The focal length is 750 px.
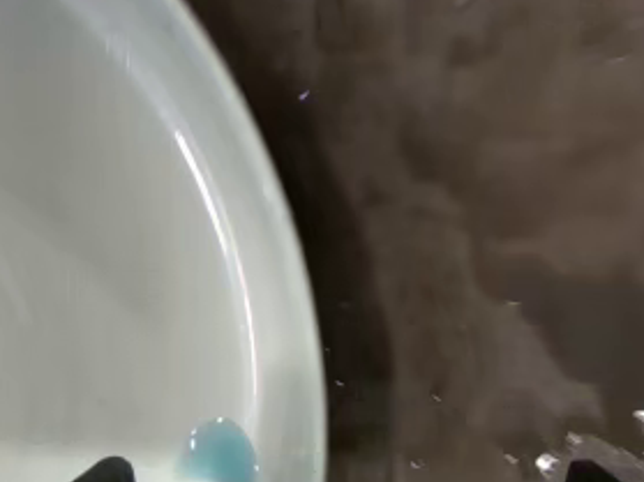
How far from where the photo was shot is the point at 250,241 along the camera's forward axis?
0.114m

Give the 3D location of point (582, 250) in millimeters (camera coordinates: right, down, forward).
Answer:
(39, 1, 111)

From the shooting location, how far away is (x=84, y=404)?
0.397 ft

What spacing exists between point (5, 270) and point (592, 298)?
0.297 feet

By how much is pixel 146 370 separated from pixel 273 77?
0.163ft

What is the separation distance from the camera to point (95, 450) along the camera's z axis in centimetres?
12.2

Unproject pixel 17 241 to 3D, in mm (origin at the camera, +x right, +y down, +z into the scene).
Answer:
(-47, 0, 118)

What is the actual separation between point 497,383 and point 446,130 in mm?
40

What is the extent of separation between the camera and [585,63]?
106mm

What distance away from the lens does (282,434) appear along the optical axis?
118 mm

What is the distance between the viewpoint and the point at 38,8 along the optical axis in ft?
0.366

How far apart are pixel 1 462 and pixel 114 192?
4.9cm

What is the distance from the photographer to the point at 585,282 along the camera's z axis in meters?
0.111

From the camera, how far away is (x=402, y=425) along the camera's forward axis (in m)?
0.118

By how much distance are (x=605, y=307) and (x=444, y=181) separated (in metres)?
0.031

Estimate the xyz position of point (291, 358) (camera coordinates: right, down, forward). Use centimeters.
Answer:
(-0.4, 1.8, 11.6)

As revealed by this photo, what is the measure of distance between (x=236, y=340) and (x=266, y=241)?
0.054 ft

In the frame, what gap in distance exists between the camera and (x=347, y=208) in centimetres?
11.3
